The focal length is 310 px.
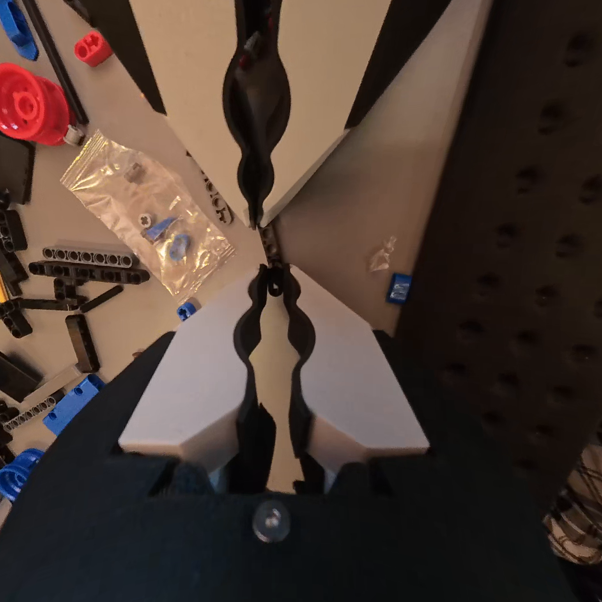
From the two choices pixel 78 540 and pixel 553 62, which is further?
pixel 553 62

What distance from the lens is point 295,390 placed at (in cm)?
7.6

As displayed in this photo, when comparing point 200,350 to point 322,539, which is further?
point 200,350

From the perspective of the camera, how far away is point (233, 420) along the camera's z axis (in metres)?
0.07

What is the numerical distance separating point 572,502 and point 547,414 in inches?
6.56

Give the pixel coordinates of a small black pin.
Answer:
(273, 285)

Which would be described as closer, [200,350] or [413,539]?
[413,539]

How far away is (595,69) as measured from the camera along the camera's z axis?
121 mm

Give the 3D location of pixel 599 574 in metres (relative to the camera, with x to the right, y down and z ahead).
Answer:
(0.308, 0.286, 0.357)

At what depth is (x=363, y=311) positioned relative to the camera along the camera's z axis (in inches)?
6.78

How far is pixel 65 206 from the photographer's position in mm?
166

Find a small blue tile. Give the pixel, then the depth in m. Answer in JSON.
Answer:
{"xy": [399, 289], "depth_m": 0.161}

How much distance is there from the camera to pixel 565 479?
0.17 m

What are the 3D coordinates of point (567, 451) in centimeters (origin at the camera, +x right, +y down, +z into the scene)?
(12.7, 7.3, 16.4)

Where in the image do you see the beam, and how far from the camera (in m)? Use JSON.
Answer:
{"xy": [271, 244], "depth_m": 0.163}

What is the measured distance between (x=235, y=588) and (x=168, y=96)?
11.4 cm

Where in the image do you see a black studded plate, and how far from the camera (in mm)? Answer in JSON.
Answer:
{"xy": [548, 172], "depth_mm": 131}

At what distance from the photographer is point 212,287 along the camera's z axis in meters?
0.17

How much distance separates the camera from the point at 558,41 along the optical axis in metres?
0.12

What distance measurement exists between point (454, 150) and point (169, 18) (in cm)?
11.9

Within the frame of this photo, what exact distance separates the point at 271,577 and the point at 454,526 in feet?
0.10
